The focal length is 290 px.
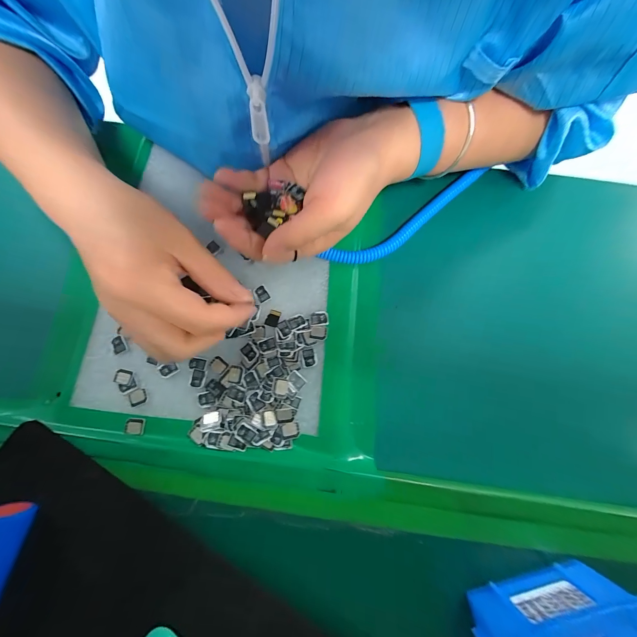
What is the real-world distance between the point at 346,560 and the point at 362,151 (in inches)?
12.01

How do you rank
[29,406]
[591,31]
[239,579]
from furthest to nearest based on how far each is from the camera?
[29,406], [239,579], [591,31]

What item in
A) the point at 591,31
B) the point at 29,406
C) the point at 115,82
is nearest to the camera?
the point at 591,31

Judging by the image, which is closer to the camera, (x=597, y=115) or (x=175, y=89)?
(x=175, y=89)

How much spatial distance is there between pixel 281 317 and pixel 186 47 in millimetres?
173

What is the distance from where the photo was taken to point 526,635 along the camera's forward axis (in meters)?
0.15

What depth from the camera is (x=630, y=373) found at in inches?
28.05

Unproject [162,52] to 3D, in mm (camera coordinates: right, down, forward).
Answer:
(-84, -143, 154)

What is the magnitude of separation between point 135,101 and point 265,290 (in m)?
0.15

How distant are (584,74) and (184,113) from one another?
0.25 m

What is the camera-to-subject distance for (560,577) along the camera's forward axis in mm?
185

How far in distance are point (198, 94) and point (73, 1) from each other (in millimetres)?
98

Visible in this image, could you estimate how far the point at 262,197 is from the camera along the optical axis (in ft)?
0.69

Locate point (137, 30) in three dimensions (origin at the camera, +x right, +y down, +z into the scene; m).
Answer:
(-0.094, -0.149, 0.148)

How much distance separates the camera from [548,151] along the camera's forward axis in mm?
223

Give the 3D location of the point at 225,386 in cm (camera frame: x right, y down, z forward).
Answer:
(-7.6, 5.5, 23.4)

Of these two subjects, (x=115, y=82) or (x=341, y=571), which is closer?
(x=115, y=82)

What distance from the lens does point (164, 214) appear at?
17.8 centimetres

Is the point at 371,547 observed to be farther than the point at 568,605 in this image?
Yes

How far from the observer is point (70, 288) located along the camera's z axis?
0.26 meters

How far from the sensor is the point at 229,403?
229 mm

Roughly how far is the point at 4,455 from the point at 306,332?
23.0 cm

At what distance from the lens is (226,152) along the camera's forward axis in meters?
0.20
